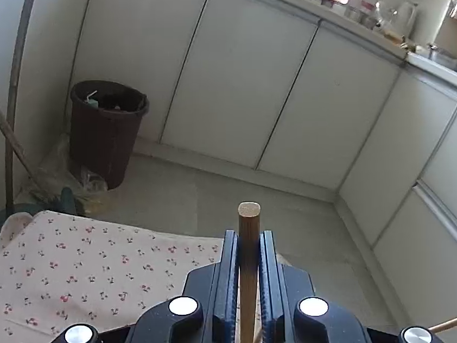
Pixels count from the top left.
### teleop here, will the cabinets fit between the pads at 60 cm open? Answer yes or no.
Yes.

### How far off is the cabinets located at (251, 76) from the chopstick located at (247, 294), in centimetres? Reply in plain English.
The actual distance between the chopstick and the cabinets is close to 112.5 cm.

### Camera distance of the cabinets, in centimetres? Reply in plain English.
The cabinets are at a depth of 118.5 cm.

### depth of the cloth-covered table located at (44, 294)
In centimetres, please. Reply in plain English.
The estimated depth of the cloth-covered table from the camera is 38.9 cm.

